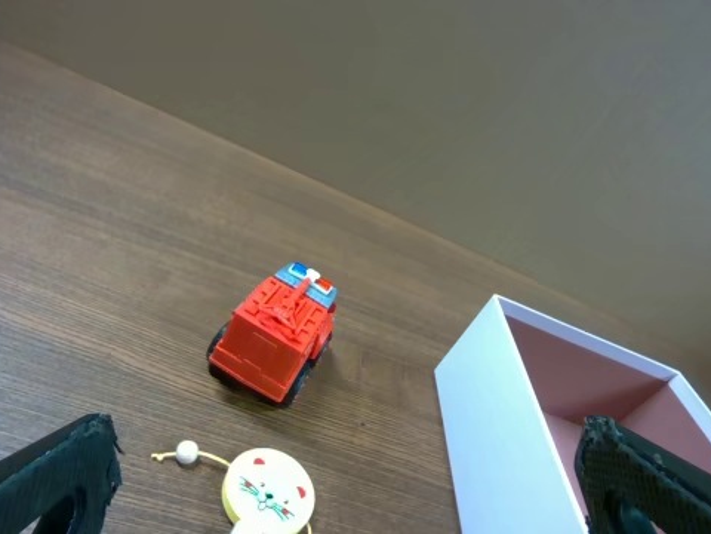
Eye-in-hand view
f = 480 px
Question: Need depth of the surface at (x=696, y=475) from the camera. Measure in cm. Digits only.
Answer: 6.8

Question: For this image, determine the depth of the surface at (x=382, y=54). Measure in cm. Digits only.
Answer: 53.3

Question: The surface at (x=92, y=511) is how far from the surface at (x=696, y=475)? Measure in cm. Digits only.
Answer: 9.9

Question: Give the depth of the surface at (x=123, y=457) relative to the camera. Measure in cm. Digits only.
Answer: 24.1

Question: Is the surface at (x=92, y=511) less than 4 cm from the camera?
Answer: No

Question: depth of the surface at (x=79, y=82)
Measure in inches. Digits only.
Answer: 21.4

